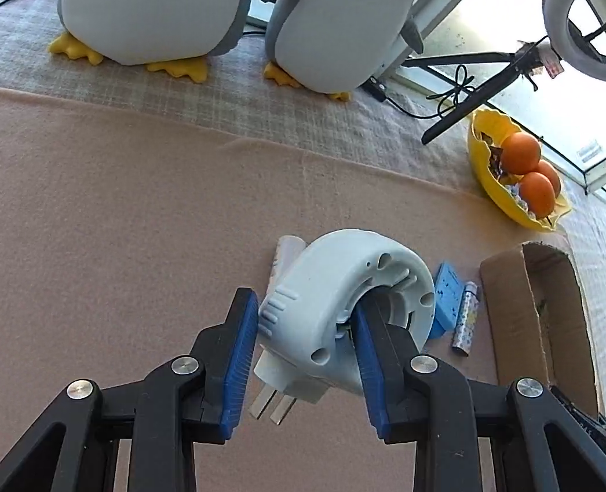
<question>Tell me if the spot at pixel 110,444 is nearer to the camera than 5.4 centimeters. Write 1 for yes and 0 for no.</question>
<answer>0</answer>
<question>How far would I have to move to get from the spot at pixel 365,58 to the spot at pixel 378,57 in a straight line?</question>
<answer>1.5 centimeters</answer>
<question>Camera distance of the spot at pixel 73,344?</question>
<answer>17.0 centimeters</answer>
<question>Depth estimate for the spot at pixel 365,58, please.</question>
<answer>31.3 centimeters</answer>
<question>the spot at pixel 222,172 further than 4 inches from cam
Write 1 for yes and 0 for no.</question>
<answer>1</answer>
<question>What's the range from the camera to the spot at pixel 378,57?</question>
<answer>31.6 centimeters</answer>
